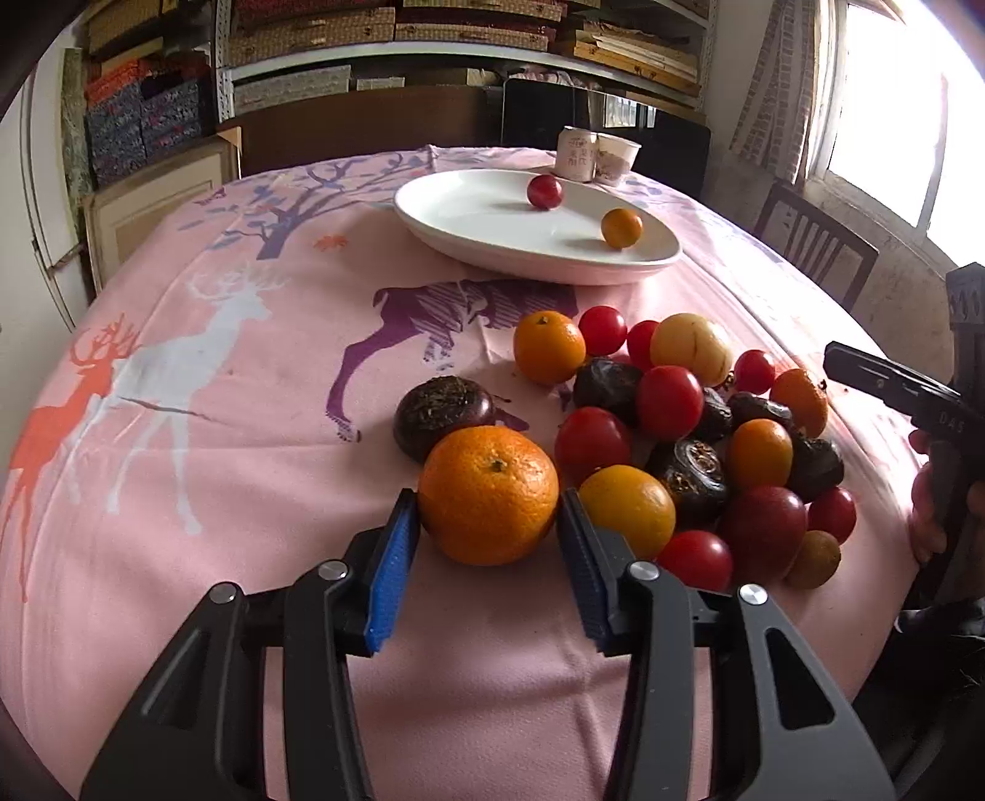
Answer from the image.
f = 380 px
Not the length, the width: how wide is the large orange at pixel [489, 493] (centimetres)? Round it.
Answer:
About 4 centimetres
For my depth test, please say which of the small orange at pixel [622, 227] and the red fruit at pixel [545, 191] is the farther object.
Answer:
The red fruit
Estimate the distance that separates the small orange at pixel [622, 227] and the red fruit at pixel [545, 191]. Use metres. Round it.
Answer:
About 0.10 metres
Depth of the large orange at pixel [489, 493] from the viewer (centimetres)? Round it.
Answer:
About 10 centimetres
